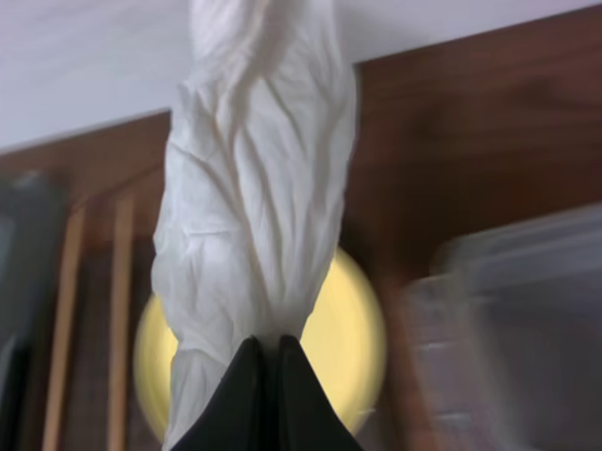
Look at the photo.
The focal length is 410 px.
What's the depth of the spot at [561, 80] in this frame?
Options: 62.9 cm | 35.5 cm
35.5 cm
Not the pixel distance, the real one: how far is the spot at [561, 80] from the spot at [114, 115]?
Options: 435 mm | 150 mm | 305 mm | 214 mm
435 mm
